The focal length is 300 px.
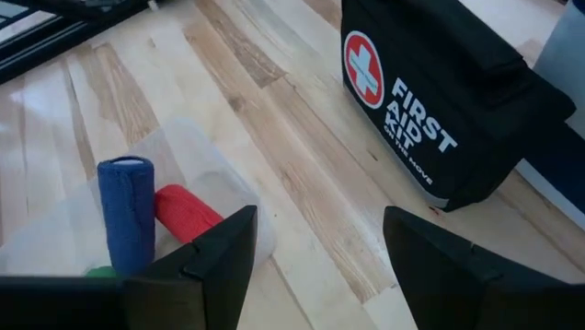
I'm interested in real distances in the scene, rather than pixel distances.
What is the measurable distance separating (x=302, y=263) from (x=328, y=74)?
225mm

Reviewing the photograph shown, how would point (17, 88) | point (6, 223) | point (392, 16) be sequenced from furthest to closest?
point (17, 88) → point (6, 223) → point (392, 16)

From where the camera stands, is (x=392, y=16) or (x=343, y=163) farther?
(x=343, y=163)

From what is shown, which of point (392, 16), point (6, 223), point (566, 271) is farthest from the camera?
point (6, 223)

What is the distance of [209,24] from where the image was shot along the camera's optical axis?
45.4 centimetres

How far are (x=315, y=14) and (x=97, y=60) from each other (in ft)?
1.126

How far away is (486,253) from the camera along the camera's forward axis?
0.225 ft

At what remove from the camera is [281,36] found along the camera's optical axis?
413mm

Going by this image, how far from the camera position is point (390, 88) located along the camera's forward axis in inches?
8.80

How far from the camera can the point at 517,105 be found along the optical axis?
0.527 ft

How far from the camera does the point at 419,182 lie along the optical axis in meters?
0.251

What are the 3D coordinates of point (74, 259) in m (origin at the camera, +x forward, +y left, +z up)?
(0.309, 0.227, -0.098)

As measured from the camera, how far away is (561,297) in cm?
4.2

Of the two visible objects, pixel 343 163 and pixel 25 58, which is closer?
pixel 343 163

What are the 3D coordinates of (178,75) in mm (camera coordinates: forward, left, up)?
(414, 157, 124)

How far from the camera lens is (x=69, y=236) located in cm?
32.3

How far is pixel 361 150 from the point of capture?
1.016ft

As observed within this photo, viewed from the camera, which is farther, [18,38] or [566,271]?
[18,38]

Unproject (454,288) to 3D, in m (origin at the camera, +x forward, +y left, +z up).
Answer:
(0.065, -0.036, -0.027)

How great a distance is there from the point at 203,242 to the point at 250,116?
0.294 meters

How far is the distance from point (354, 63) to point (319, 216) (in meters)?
0.143

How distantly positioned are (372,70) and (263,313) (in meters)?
0.222

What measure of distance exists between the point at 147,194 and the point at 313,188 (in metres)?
0.151
